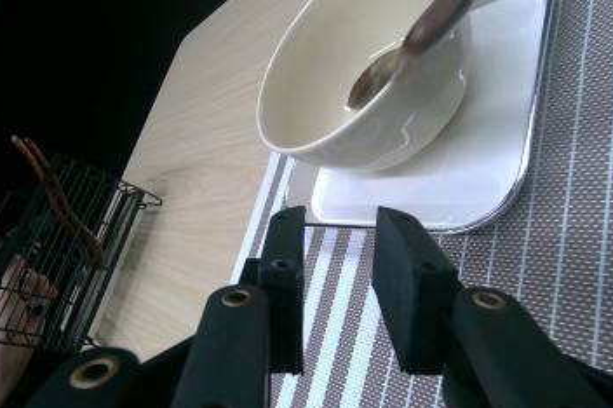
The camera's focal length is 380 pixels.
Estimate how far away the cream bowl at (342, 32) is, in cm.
21.7
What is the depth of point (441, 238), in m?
0.184
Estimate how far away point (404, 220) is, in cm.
9.6
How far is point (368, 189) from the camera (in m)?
0.228
